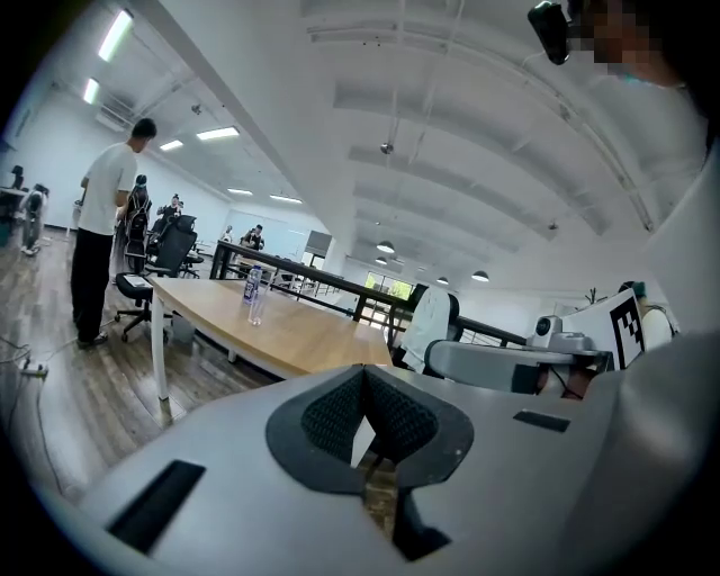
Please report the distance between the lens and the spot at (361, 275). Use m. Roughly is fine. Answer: 7.68 m.
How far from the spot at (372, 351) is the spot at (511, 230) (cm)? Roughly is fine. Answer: Best guess: 533 cm.
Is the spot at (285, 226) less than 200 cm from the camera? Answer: Nope
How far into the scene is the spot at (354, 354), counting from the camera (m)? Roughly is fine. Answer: Its depth is about 0.68 m.
